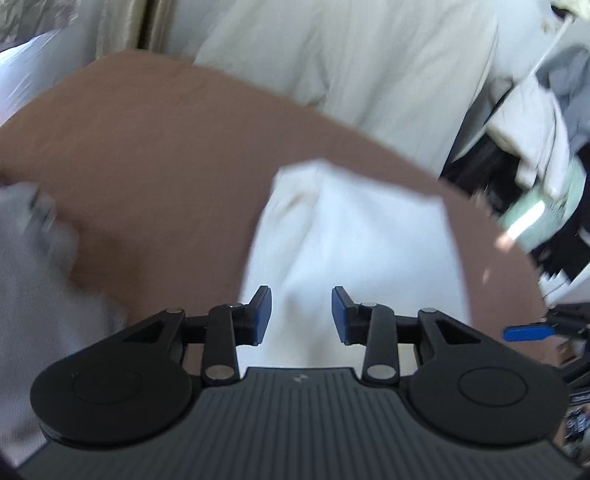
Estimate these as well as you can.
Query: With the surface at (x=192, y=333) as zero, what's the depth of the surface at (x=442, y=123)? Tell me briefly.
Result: Close to 65.5 cm.
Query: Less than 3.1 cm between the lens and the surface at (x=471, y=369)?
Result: No
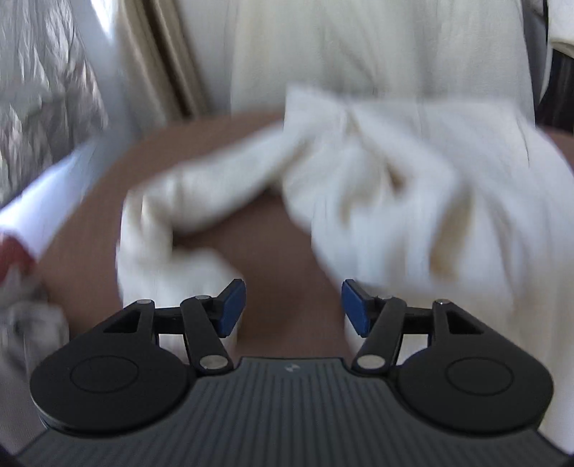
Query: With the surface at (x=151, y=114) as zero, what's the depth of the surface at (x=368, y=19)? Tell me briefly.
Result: Close to -42.5 cm.
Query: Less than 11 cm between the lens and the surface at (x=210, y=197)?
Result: No
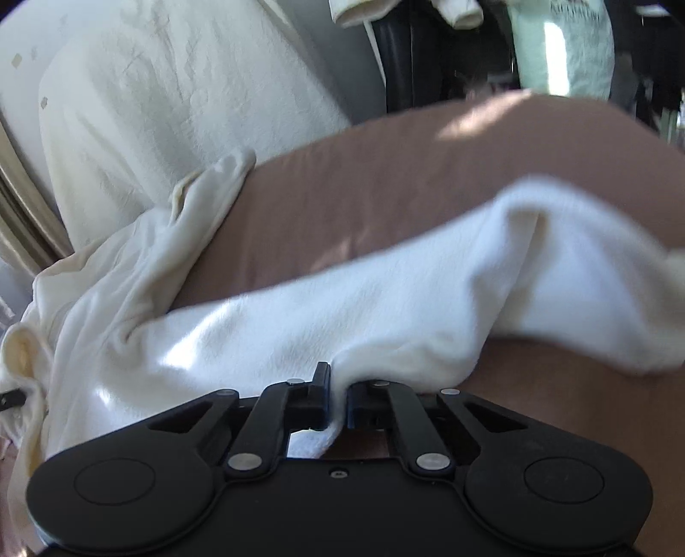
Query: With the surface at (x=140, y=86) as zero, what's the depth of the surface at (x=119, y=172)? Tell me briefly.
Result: Close to 10.9 cm.
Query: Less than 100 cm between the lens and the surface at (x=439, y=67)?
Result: Yes
